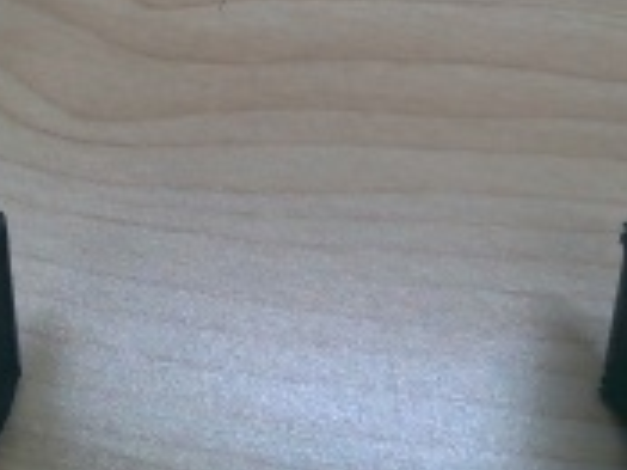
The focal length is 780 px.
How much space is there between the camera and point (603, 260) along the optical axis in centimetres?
11.8

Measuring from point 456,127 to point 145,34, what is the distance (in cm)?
5.4

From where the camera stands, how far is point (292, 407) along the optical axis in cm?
10.4

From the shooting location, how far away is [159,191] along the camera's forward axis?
11.7cm

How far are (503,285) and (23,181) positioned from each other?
73mm

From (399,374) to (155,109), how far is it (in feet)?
0.184

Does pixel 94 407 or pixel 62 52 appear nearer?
pixel 94 407

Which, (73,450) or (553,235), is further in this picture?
(553,235)

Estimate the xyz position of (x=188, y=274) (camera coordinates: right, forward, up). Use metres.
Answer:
(-0.018, 0.111, -0.006)

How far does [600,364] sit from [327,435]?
3.9 centimetres

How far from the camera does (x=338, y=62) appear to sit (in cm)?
13.1

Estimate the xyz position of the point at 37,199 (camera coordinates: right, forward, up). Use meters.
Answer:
(-0.042, 0.115, 0.005)

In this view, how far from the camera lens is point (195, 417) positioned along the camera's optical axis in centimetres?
10.2

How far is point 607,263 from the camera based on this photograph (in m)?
0.118

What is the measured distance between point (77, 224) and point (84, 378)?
2.4 centimetres

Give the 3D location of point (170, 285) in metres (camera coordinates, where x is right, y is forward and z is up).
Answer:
(-0.021, 0.110, -0.007)

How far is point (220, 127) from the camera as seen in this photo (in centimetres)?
12.3

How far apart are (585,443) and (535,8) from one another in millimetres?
75

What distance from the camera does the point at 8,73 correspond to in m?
0.125

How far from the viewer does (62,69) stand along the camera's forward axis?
126 millimetres

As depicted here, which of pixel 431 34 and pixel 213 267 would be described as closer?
pixel 213 267
